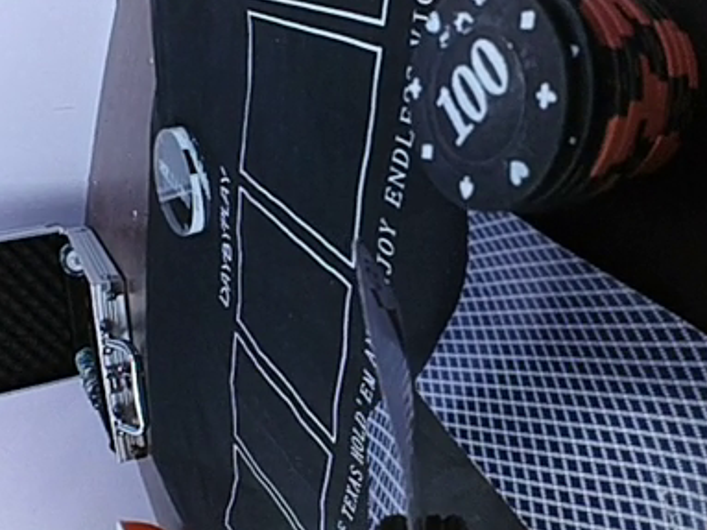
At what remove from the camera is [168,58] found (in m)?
0.33

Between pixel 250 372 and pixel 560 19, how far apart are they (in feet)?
0.81

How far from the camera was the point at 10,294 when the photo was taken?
0.70m

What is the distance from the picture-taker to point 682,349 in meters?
0.09

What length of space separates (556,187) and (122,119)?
1.589ft

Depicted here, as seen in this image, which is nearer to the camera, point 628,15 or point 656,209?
point 628,15

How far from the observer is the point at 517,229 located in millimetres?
129

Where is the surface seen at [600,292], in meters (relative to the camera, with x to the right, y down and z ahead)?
(0.046, 0.006, 0.110)

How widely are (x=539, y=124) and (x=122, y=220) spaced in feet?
1.69

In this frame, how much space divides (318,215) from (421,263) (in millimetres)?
58

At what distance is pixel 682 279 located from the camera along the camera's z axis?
104 millimetres

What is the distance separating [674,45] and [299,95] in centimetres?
14.6

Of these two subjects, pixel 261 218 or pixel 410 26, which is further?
pixel 261 218

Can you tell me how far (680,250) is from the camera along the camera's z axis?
10.4 centimetres

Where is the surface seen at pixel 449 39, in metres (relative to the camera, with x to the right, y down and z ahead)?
(0.016, -0.037, 0.099)

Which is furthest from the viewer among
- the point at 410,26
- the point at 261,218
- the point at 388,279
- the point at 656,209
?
the point at 261,218

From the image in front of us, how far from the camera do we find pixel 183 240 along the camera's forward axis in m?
0.36

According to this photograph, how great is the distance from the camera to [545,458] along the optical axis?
0.408ft

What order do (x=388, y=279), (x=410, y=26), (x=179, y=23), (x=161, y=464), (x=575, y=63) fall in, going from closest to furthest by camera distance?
1. (x=575, y=63)
2. (x=410, y=26)
3. (x=388, y=279)
4. (x=179, y=23)
5. (x=161, y=464)

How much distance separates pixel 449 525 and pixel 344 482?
154 millimetres

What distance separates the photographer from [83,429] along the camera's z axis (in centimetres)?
77.4

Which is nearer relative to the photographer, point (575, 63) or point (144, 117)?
point (575, 63)

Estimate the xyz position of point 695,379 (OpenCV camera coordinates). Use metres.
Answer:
(0.056, 0.020, 0.092)
